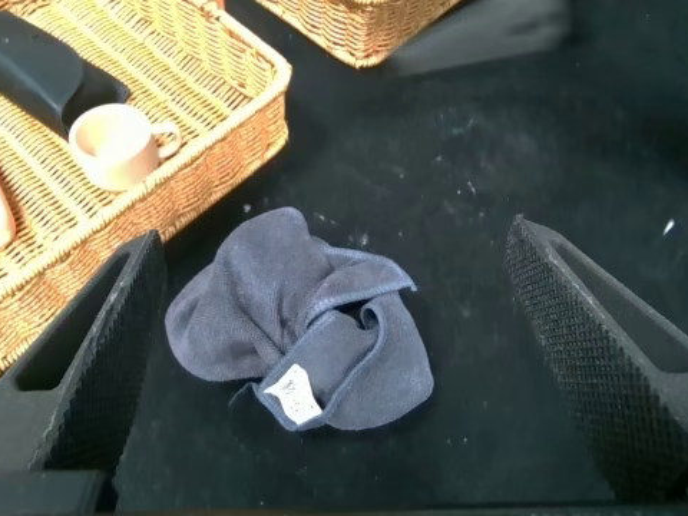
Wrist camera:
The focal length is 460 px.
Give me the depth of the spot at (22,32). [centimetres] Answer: Roughly 34.7 centimetres.
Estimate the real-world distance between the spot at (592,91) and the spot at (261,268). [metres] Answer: Roughly 0.361 metres.
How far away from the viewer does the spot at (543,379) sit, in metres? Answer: Roughly 0.315 metres.
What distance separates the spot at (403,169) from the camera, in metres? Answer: Roughly 0.381 metres.
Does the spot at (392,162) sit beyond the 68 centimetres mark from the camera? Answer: No.
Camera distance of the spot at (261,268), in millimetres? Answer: Roughly 260 millimetres.
